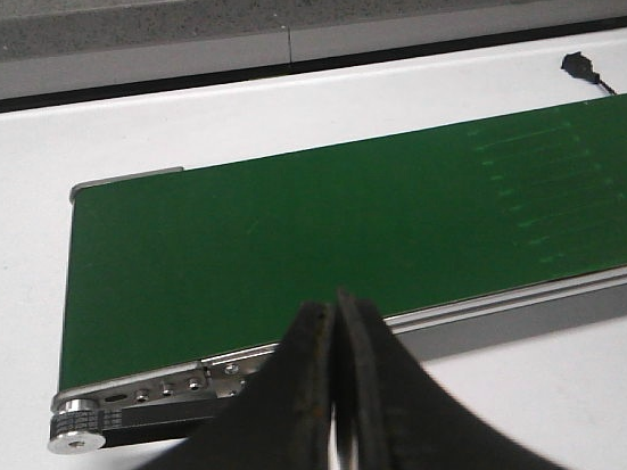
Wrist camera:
From the surface at (537, 302), how far is the surface at (178, 415) in centimetres? Roughly is fine. 22 centimeters
Distance of the surface at (379, 224) relative to the surface at (295, 464) in centimetres? Roughly is fine. 32 centimeters
How far apart, point to point, are the surface at (258, 21) and the surface at (497, 132) in centimetres? Roughly is fine. 26 centimeters
